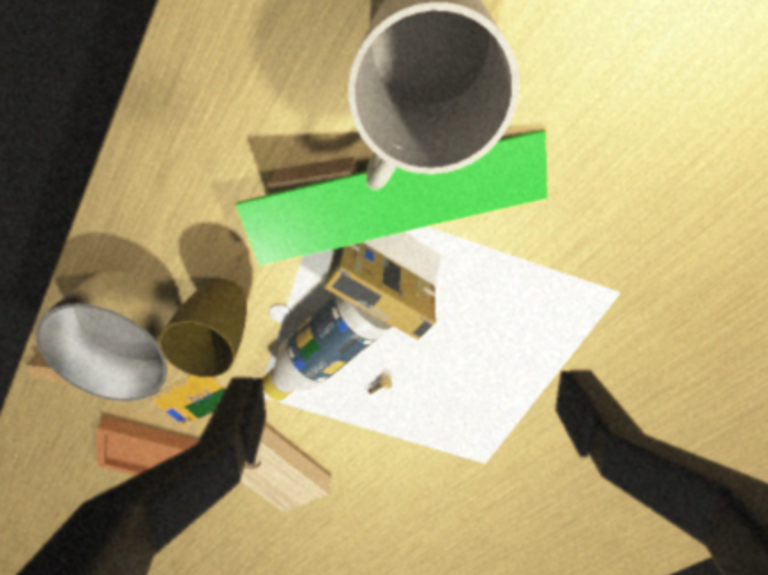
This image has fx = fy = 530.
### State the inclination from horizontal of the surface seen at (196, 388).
0°.

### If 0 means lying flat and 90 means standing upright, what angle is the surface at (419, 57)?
0°.

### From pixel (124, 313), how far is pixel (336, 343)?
17.9cm.

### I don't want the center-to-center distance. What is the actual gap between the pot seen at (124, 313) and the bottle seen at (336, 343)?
8.3cm.

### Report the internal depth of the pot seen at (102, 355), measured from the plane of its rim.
4.7cm.

